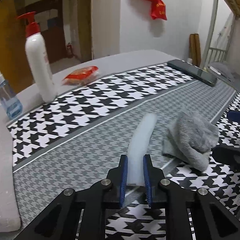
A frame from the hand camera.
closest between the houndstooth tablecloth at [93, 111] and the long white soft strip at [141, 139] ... The long white soft strip.
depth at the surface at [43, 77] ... 19.3 cm.
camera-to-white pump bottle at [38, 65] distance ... 17.3 cm.
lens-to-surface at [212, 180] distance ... 10.8 cm.
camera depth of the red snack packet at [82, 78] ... 25.9 cm.
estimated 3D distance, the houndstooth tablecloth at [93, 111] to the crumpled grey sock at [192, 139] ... 15.5 cm.
